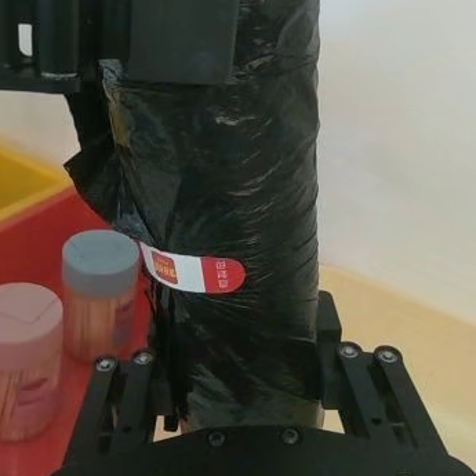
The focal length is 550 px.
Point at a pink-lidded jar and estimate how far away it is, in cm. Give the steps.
Pixel: (15, 322)
Edges: (15, 283), (15, 440)
Size in the image = 440 - 283 = 157 px
Actual size ≈ 8.4 cm
Depth = focal length × actual size / size in the image = 550 × 8.4 / 157 = 29.4 cm
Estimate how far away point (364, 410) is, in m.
0.13
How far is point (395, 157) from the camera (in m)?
0.31
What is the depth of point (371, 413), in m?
0.13
